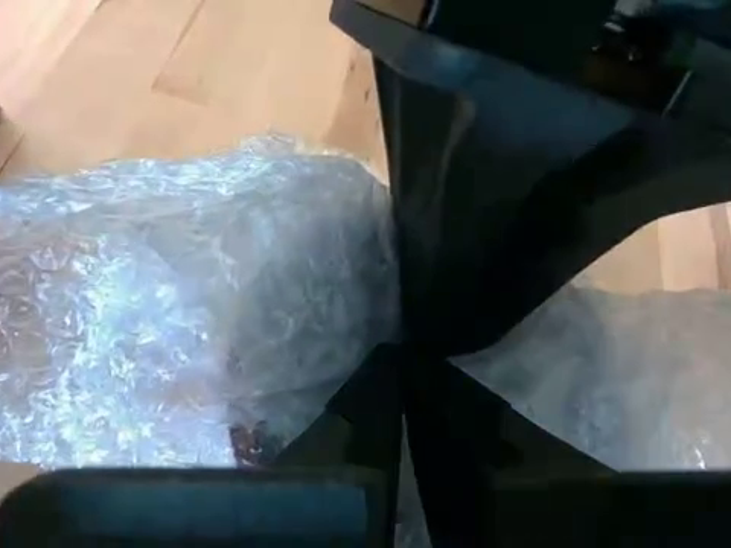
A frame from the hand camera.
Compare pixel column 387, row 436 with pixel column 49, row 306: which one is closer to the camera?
pixel column 387, row 436

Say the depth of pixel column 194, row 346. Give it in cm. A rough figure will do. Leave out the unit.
13

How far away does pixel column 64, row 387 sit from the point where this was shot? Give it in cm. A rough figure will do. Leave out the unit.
13

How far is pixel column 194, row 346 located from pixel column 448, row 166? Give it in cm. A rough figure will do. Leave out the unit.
8

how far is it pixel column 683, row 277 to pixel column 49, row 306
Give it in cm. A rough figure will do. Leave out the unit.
30

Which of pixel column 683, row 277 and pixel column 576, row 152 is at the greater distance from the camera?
pixel column 683, row 277

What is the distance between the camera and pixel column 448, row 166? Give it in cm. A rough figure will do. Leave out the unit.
8

